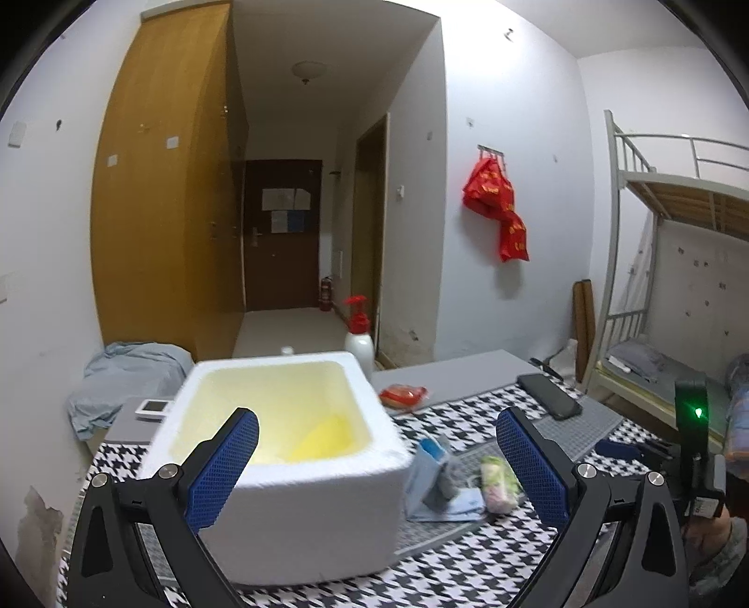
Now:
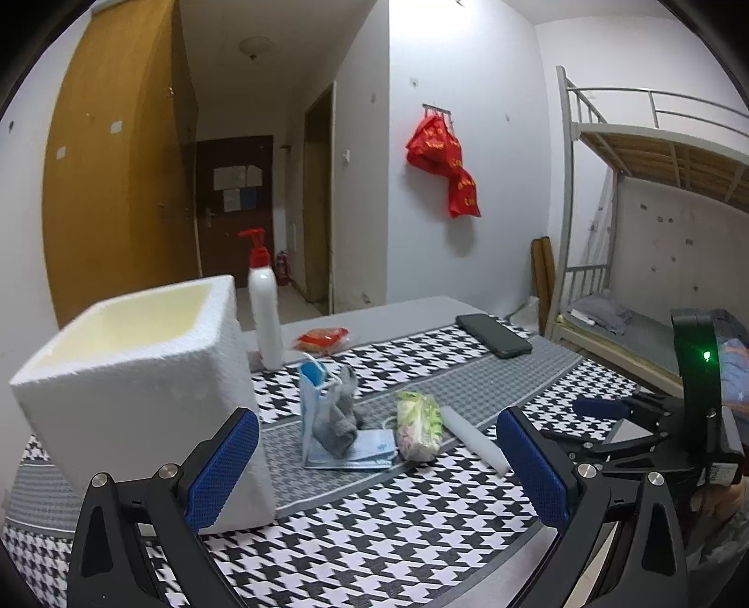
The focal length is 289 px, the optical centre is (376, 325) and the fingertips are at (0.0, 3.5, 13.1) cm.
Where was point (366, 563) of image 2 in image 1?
[464, 593]
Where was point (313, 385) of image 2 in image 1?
[434, 460]
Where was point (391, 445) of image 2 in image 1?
[480, 501]
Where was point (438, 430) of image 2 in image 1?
[516, 489]
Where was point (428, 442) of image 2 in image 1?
[510, 500]
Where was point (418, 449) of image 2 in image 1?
[503, 505]
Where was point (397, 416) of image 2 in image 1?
[481, 475]
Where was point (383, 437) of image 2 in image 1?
[473, 495]
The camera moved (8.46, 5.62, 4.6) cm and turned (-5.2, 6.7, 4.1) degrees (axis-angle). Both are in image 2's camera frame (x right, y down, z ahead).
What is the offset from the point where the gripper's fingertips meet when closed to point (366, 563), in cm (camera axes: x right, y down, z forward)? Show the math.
Match in image 1: (464, 593)
Lens distortion: too large to triangulate
Depth by eye ≈ 15.6 cm
Right of the camera ≈ -0.8 cm
Down from the camera ≈ 17.3 cm
From the fingertips = (right, down, depth) − fingertips = (-0.8, 17.3, 15.6) − (0.0, 3.5, 13.1) = (-0.8, 13.8, 2.5) cm
Would closing now pinch that exact spot? no
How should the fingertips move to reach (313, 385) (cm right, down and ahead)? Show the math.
Match in image 1: (434, 460)
Lens distortion: too large to triangulate
Depth by eye ≈ 22.3 cm
Right of the camera ≈ -5.1 cm
Down from the camera ≈ 4.8 cm
From the fingertips = (right, down, depth) − fingertips = (-5.1, 4.8, 22.3) − (0.0, 3.5, 13.1) = (-5.1, 1.3, 9.2) cm
Would closing now pinch that exact spot? no
